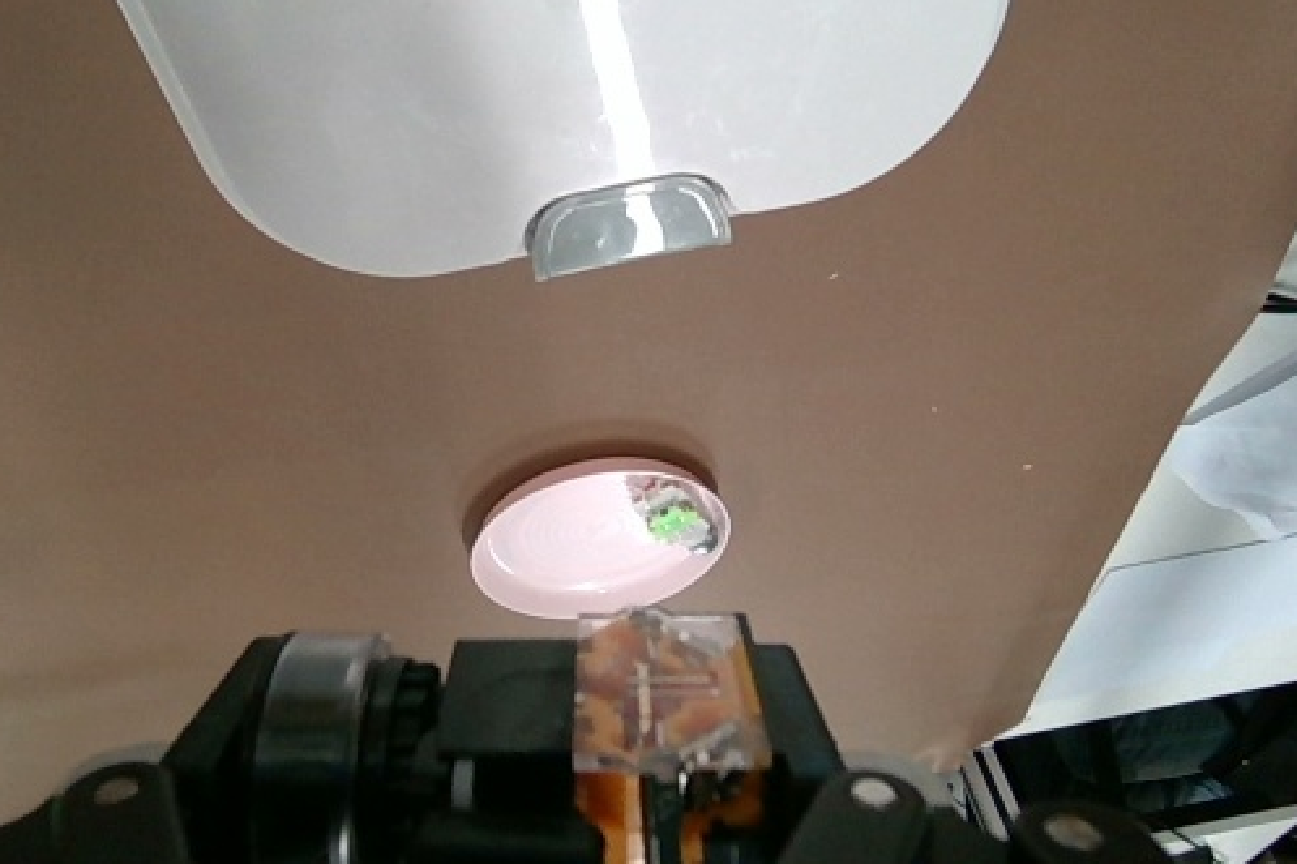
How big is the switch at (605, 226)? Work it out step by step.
Actual span ≈ 6.2 cm
Edge pixels: (529, 242), (724, 204)
Apparent span = sqrt((724 - 529)^2 + (242 - 204)^2) = 199 px
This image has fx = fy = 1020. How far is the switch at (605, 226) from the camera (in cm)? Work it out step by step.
Distance from the camera = focal length * actual span / apparent span = 1020 * 6.2 / 199 = 31.8 cm
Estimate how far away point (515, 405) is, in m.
0.62
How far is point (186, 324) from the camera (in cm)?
52.6
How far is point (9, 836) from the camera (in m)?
0.11
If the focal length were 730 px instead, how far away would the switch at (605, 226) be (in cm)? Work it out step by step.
Distance from the camera = focal length * actual span / apparent span = 730 * 6.2 / 199 = 22.7 cm
